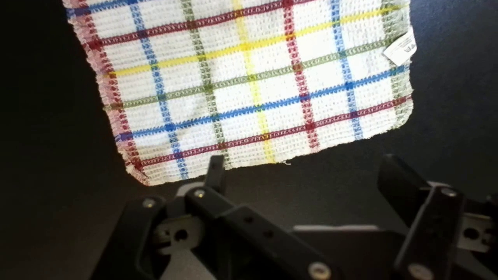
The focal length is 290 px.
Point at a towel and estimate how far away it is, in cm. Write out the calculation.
Pixel: (249, 85)
Opposite edges: (99, 92), (412, 92)
Size in the image = 412 - 99 = 313 px
True size: about 29.0 cm
Distance from the camera = focal length * true size / size in the image = 290 * 29.0 / 313 = 26.9 cm
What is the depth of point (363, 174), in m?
0.295
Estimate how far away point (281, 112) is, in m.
0.271
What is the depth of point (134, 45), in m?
0.247
